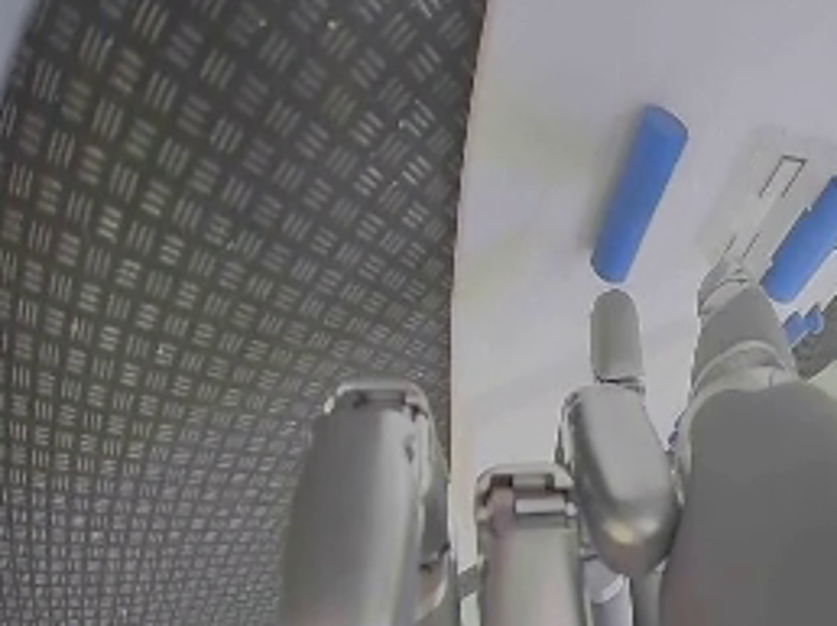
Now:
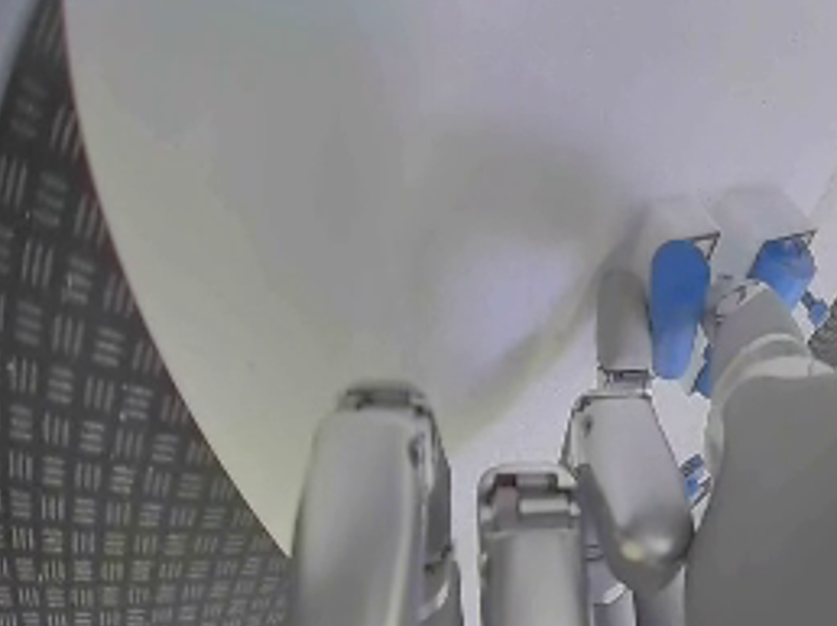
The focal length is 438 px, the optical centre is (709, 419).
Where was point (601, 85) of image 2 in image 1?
[760, 33]
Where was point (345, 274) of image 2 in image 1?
[597, 88]
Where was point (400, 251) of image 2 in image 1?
[630, 89]
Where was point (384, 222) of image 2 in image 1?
[631, 65]
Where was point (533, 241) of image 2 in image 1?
[696, 119]
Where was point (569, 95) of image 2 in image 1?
[743, 32]
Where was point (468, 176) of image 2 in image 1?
[681, 59]
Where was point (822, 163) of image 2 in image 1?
out of view
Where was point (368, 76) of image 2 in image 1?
out of view
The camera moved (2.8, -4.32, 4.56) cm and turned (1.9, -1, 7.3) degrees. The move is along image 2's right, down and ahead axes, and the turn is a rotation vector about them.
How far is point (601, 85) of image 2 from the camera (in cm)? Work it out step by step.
In image 1: (760, 33)
Lens distortion: too large to triangulate
Depth by eye ~ 7.8 cm
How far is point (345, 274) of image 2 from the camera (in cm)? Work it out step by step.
In image 1: (597, 88)
Lens distortion: too large to triangulate
Depth by eye ~ 6.1 cm
